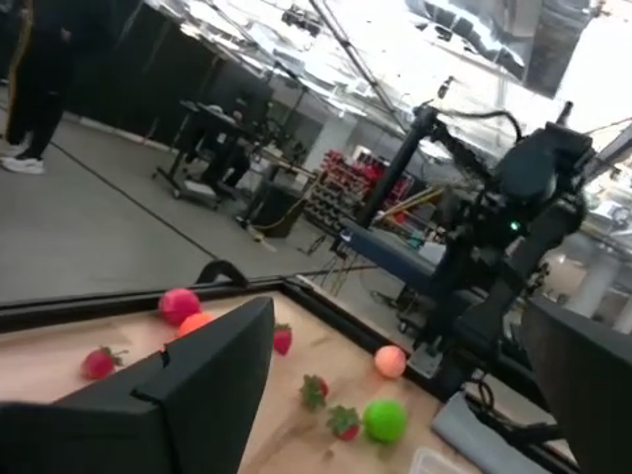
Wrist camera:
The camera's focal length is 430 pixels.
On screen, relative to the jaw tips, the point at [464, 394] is lower.
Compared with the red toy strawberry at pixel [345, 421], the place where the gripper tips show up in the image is higher.
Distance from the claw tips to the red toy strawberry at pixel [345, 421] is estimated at 16.9 inches.
